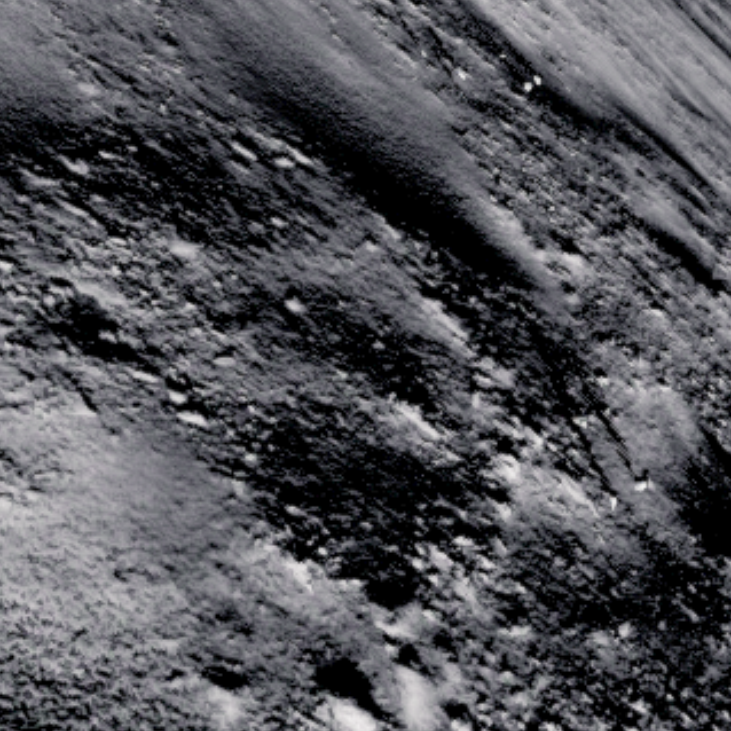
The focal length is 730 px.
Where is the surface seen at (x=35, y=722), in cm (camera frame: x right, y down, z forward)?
(-39, 41, 94)

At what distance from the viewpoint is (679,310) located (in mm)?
3486

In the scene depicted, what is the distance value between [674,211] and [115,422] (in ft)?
13.7

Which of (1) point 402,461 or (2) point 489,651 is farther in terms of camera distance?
(1) point 402,461

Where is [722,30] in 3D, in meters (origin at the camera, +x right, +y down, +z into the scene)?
(8.33, -7.82, 16.24)

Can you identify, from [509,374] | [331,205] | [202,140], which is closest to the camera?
[202,140]

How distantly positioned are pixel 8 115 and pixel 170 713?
3.64 feet

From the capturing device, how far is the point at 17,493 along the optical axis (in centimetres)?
105

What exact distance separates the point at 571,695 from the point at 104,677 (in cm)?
97

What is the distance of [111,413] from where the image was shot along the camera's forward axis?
3.96 ft

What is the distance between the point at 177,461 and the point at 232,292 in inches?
17.1

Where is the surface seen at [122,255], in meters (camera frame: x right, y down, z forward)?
(-0.47, -0.22, 1.39)

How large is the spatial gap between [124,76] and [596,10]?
6772 millimetres

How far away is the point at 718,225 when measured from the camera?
5.13 meters

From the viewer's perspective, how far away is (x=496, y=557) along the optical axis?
1.69 meters

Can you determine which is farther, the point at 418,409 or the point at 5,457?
the point at 418,409

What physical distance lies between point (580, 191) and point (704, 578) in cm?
191

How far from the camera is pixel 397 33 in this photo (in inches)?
126

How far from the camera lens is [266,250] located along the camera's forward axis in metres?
1.69

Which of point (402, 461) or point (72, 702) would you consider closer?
point (72, 702)

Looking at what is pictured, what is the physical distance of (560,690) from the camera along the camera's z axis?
1.58 metres

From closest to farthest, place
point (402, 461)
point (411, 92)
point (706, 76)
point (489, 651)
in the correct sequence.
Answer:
point (489, 651) < point (402, 461) < point (411, 92) < point (706, 76)

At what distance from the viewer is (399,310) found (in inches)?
76.3
